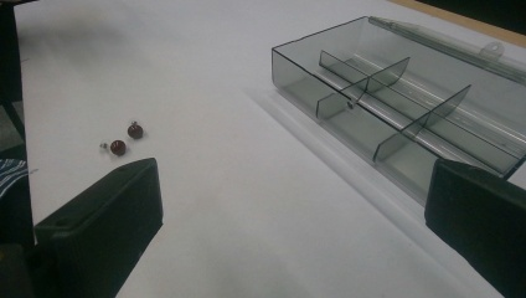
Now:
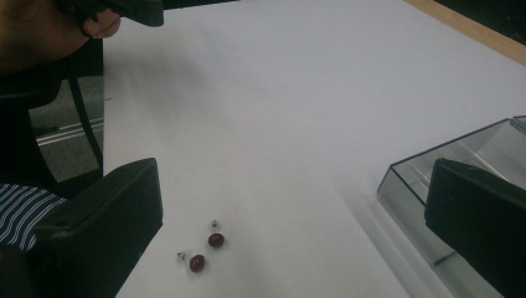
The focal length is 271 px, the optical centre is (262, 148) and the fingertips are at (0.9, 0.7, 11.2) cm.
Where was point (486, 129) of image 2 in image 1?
[351, 24]
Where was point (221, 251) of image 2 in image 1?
[141, 140]
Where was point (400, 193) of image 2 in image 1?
[292, 74]
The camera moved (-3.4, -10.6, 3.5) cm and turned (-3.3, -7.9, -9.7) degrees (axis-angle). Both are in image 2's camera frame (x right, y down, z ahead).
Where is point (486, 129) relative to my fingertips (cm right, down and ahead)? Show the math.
In image 1: (351, 24)
Lens distortion: small
Corrected for the turn = (351, 24) rotated by (3.3, 7.9, 9.7) degrees = (421, 18)
Parallax in y = 18 - 129 = -111 px
Pixels from centre = 18 - 148 = -130 px
Depth = (focal length · move down - pixels from centre · move ahead) / parallax = (271 · (-10.6) - (-130) · 3.5) / (-111) = (-2872.6 - (-455)) / (-111) = -2417.6 / (-111) = 21.8 cm
Right of the camera ≈ 18.3 cm
Down from the camera ≈ -1.5 cm
Offset = (right, down, depth) - fingertips = (18.3, -1.5, 21.8) - (0.9, 0.7, 11.2) = (17.4, -2.2, 10.6) cm
Would closing now pinch that exact spot? no
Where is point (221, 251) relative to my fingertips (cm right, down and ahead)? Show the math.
In image 1: (141, 140)
Lens distortion: small
Corrected for the turn = (141, 140) rotated by (3.3, 7.9, 9.7) degrees = (187, 109)
Parallax in y = 109 - 251 = -142 px
Pixels from centre = 109 - 148 = -39 px
Depth = (focal length · move down - pixels from centre · move ahead) / parallax = (271 · (-10.6) - (-39) · 3.5) / (-142) = (-2872.6 - (-136.5)) / (-142) = -2736.1 / (-142) = 19.3 cm
Right of the camera = (x - centre x) · depth / focal length = (221 - 262) · 19.3 / 271 = -2.9 cm
Down from the camera = (y - centre y) · depth / focal length = (251 - 148) · 19.3 / 271 = 7.3 cm
Offset = (right, down, depth) - fingertips = (-2.9, 7.3, 19.3) - (0.9, 0.7, 11.2) = (-3.8, 6.6, 8.1) cm
Would closing now pinch that exact spot? no
